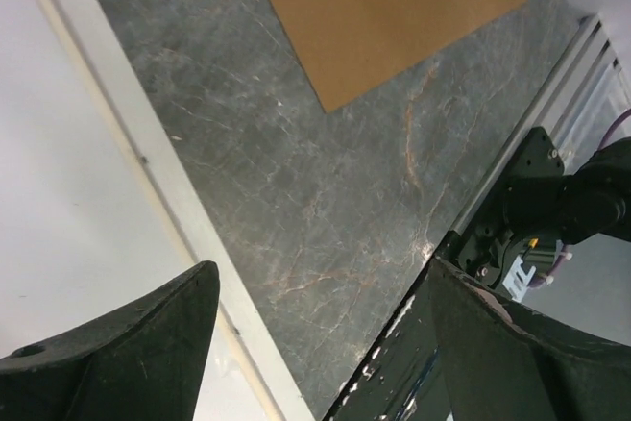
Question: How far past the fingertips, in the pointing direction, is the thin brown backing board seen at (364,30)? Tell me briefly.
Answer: It's 0.258 metres.

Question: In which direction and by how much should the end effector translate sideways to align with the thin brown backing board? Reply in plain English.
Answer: 0.035 metres to the right to line up with the thin brown backing board.

